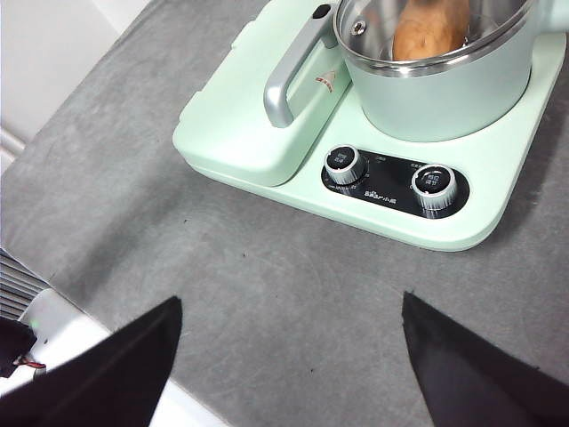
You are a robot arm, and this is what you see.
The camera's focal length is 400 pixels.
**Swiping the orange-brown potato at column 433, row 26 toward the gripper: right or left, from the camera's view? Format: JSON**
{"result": "left"}

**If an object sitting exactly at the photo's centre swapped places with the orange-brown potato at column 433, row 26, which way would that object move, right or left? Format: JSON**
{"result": "right"}

